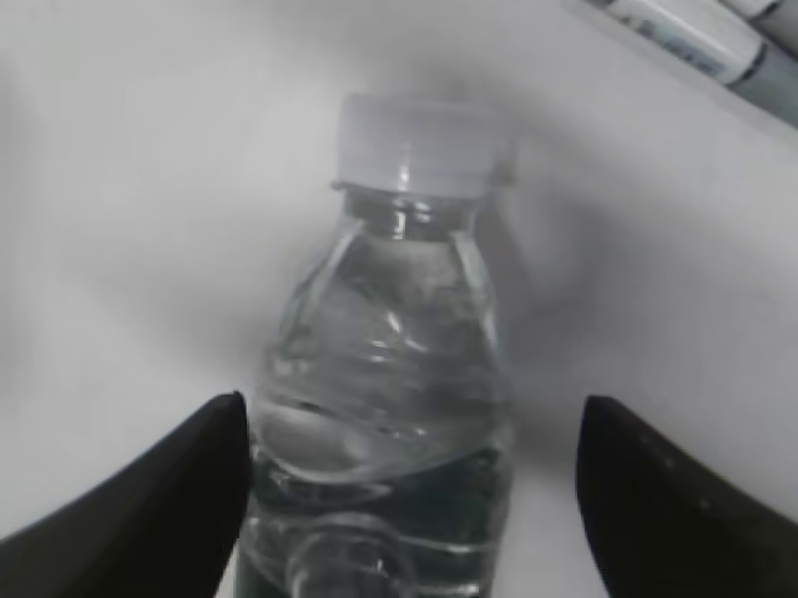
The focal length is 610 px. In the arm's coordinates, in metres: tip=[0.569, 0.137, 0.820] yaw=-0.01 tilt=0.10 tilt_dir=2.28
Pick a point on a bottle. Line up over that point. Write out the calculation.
Bottle: pixel (388, 375)
Spot straight below the gripper: (417, 409)
Gap right in the image: about -0.007 m
Gap up in the image: about 0.007 m
Image right, in the arm's axes = (cos(yaw), sin(yaw)) = (cos(-0.01), sin(-0.01)) = (1.000, -0.010)
Image up, in the arm's axes = (-sin(yaw), cos(yaw)) = (0.010, 1.000)
Move = gap right * image right + gap up * image up = -0.007 * (1.000, -0.010) + 0.007 * (0.010, 1.000) = (-0.007, 0.007) m
Goal = tip + move = (0.569, 0.137) + (-0.007, 0.007) = (0.562, 0.144) m
Length of the move = sqrt((-0.007)^2 + 0.007^2) = 0.010 m
Lined up already (within 0.02 m)? 0.010 < 0.02, so yes
